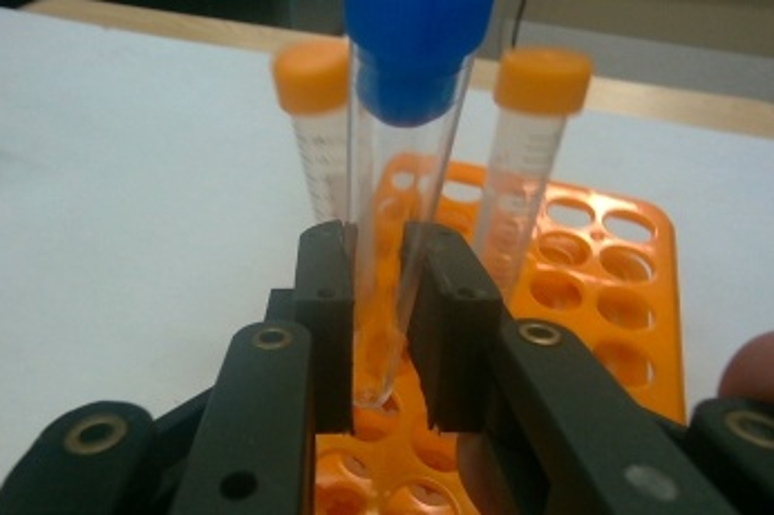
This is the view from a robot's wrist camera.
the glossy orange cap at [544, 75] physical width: 2.0 cm.
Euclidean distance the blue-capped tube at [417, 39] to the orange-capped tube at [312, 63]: 7.7 cm.
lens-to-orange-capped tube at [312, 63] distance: 11.5 cm.
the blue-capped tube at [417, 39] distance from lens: 4.4 cm.
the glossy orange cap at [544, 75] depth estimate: 10.8 cm.
